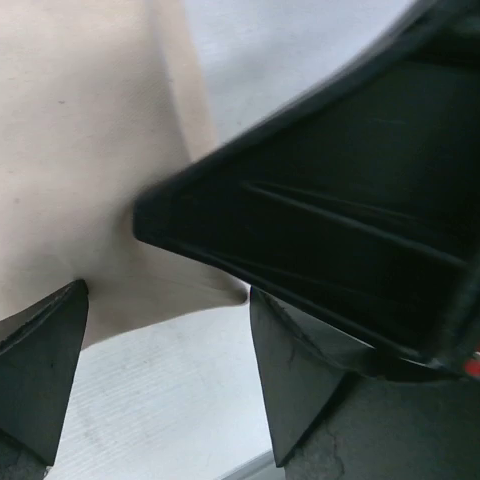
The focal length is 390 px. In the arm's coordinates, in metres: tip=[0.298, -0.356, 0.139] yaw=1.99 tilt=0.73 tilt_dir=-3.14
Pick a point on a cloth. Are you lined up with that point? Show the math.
Cloth: at (21, 117)
Spot straight below the gripper: (125, 240)
Error right in the picture ≈ -0.051 m
Error up in the picture ≈ 0.068 m
Picture right, in the arm's axes = (cos(yaw), sin(yaw)) = (cos(1.99), sin(1.99)) = (-0.407, 0.913)
Picture up, in the arm's axes = (-sin(yaw), cos(yaw)) = (-0.913, -0.407)
Move = error right · picture right + error up · picture up = -0.051 · (-0.407, 0.913) + 0.068 · (-0.913, -0.407) = (-0.041, -0.074) m
Target = tip + move = (0.298, -0.356) + (-0.041, -0.074) = (0.257, -0.430) m
Length of the move = √((-0.041)² + (-0.074)²) = 0.085 m
Lined up (within 0.02 m)? 0.085 ≥ 0.02, so no
